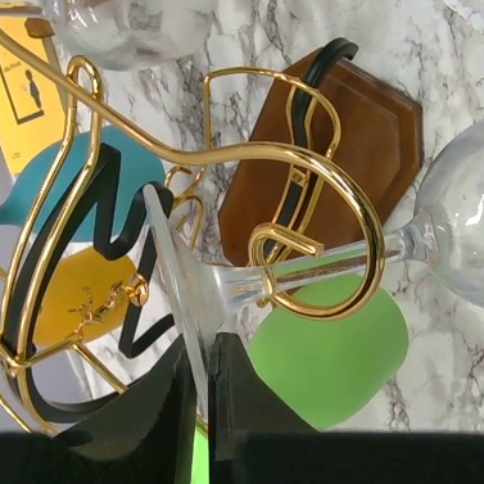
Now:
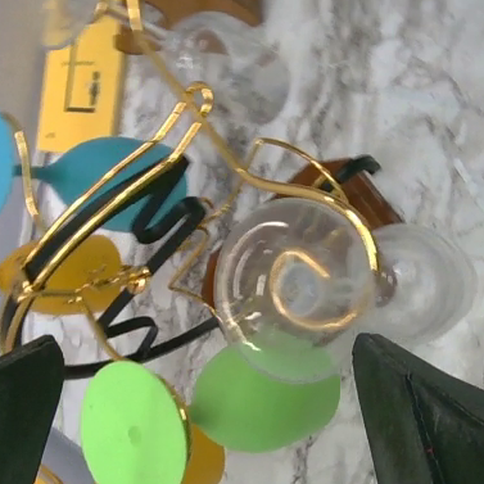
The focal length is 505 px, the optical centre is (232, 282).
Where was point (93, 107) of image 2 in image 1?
[41, 109]
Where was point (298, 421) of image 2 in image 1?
[366, 373]
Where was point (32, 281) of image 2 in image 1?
[15, 354]
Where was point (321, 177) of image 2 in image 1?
[293, 88]
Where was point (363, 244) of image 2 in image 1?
[348, 186]
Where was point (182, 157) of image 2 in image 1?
[106, 151]
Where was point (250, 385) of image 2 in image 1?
[298, 358]
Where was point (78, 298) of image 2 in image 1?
[77, 342]
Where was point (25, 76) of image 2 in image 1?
out of view
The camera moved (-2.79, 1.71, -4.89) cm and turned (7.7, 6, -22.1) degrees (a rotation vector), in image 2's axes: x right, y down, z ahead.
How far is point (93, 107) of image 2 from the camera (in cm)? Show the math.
Match in image 1: (41, 109)
Lens distortion: small
With the camera's turn undone = (41, 109) rotated by (-7.7, -6, 22.1) degrees = (57, 108)
Disparity in x = 57 − 93 = -36 px
Pixels from centre = 57 − 232 = -175 px
Depth = (focal length × move right − pixels from centre × move ahead) ÷ disparity = (505 × (-2.79) − (-175) × (-4.89)) ÷ (-36) = (-1408.95 − 855.75) ÷ (-36) = -2264.7 ÷ (-36) = 62.9 cm
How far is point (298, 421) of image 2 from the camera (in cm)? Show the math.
Match in image 1: (366, 373)
Lens distortion: small
With the camera's turn undone = (366, 373) rotated by (-7.7, -6, 22.1) degrees = (258, 477)
Disparity in y = 477 − 421 = 56 px
Pixels from centre = 477 − 282 = 195 px
Depth = (focal length × move down − pixels from centre × move ahead) ÷ disparity = (505 × 1.71 − 195 × (-4.89)) ÷ 56 = (863.55 − (-953.55)) ÷ 56 = 1817.1 ÷ 56 = 32.4 cm
